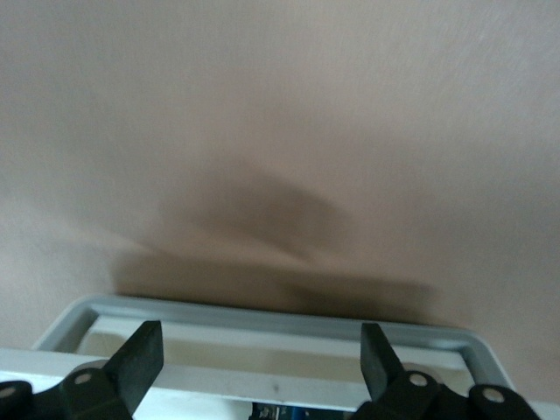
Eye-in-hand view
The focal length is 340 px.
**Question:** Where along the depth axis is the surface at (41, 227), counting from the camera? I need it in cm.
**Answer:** 22.9 centimeters.

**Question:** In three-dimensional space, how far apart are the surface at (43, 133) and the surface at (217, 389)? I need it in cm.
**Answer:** 17.3 centimeters.

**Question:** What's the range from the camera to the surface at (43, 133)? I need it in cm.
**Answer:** 19.5 centimeters.

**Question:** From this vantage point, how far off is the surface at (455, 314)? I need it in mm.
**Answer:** 229 millimeters.

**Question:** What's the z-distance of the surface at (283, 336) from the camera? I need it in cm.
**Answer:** 22.7 centimeters.

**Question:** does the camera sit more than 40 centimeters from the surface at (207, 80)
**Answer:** Nope.

